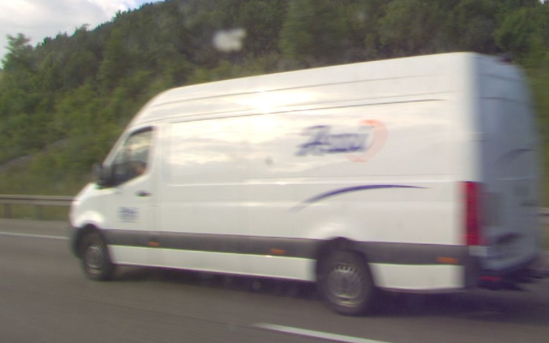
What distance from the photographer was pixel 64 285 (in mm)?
8878

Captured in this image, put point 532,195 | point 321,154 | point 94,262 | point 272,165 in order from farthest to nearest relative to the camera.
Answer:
point 94,262
point 272,165
point 321,154
point 532,195

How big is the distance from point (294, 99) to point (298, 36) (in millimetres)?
27605

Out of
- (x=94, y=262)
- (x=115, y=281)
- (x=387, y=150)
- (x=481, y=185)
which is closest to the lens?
(x=481, y=185)

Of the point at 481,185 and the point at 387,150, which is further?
the point at 387,150

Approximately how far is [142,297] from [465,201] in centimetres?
417

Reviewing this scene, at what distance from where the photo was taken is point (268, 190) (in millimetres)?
7160

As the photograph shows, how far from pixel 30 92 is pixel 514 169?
50.2 m

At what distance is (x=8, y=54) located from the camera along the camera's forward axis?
56.9 m

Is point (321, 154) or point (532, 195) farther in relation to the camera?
point (321, 154)

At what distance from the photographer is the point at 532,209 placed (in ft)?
16.9

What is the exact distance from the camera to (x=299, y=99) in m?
6.99

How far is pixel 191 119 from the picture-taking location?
8.14m

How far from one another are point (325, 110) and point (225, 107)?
154 centimetres

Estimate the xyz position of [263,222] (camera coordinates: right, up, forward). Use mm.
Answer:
(-97, -549, 7198)

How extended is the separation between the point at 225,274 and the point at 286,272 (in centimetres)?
105

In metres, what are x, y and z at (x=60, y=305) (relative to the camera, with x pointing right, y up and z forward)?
(-2.35, -1.45, 7.56)

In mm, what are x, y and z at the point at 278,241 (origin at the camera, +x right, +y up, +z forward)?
(62, -741, 6995)

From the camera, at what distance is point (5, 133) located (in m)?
43.2

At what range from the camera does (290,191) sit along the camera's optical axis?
696 cm

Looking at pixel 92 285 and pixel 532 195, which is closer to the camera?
pixel 532 195

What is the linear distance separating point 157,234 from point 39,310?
5.23 ft

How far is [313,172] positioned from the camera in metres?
6.77
